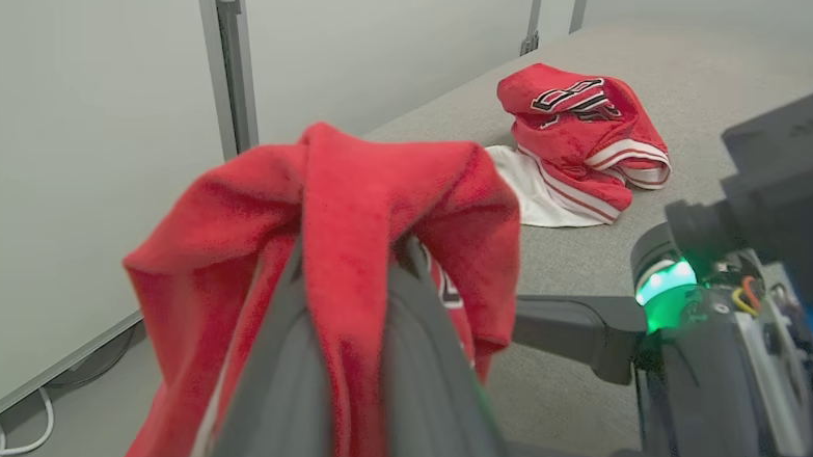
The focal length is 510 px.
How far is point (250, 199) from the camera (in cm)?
9.3
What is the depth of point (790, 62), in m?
0.876
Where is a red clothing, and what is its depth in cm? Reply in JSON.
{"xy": [583, 128], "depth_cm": 45.4}
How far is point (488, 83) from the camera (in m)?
0.796
